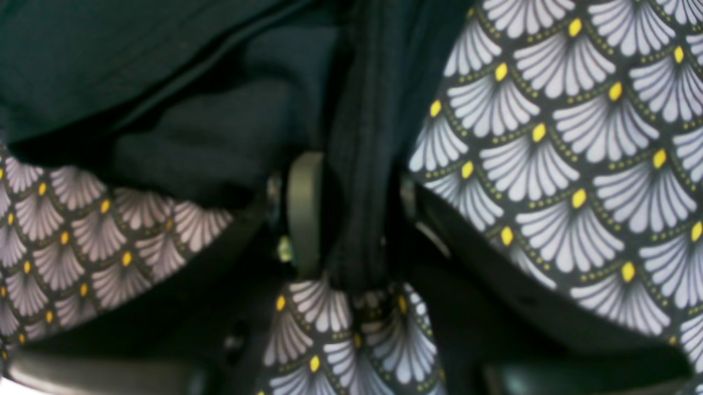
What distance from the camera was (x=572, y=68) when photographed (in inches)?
4.19

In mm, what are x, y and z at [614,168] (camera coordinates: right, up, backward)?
(91, 10, -103)

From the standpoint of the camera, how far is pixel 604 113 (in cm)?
10.4

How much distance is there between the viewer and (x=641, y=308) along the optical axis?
10.0 cm

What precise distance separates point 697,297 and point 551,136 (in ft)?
0.232

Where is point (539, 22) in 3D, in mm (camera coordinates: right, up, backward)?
(68, 64, -108)

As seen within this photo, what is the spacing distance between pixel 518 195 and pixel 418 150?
40 millimetres

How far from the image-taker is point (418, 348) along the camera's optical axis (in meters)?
0.115

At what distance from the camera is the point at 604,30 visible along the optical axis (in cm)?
10.4

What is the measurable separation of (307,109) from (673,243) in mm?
136

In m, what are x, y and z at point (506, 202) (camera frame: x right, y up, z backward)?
(0.056, -0.001, -0.110)

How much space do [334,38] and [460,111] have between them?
0.057 metres

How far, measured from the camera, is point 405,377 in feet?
0.382

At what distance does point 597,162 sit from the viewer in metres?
0.104

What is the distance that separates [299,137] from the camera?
0.393ft

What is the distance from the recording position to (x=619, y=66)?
10.3 centimetres

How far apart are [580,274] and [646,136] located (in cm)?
5.2
